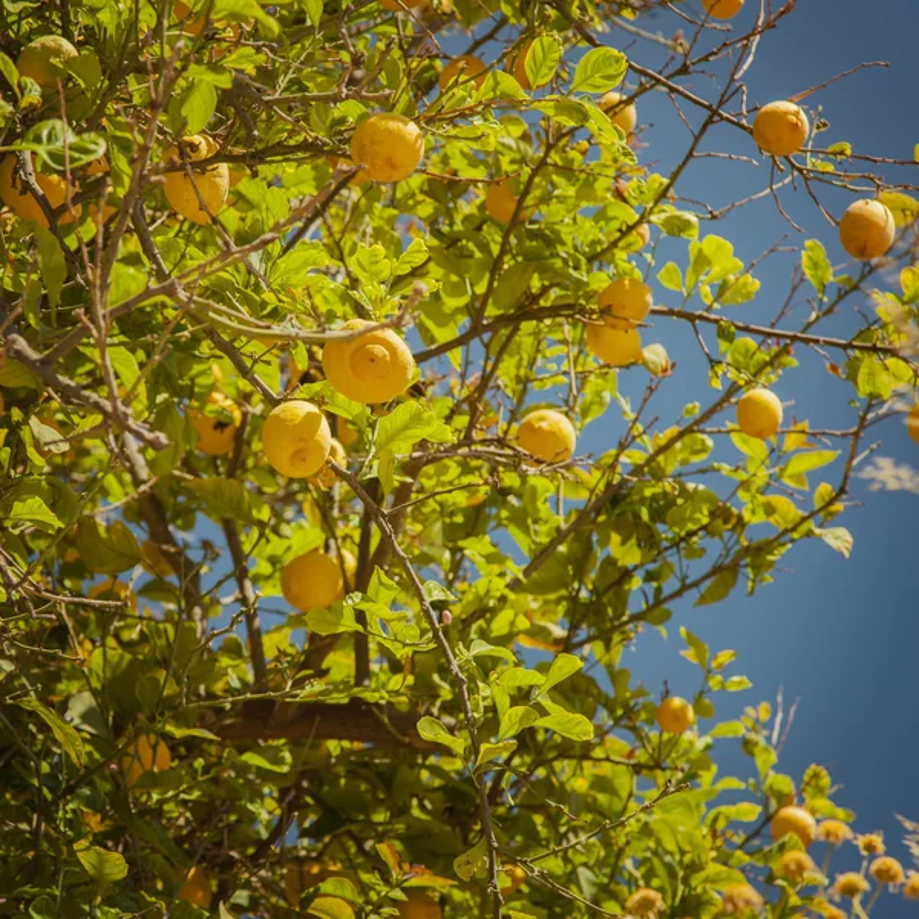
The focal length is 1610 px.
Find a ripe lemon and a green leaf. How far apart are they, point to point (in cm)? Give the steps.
Ripe lemon: pixel (368, 365), depth ≈ 118.9 cm
Green leaf: pixel (228, 500), depth ≈ 140.1 cm
Difference across the image ≈ 17.0 cm
Depth difference = 140.1 - 118.9 = 21.2 cm
Total distance = √(difference across the image² + depth difference²) = √(17.0² + 21.2²) = 27.2 cm
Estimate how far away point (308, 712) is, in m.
1.662
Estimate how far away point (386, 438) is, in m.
1.286
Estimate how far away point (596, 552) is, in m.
1.784
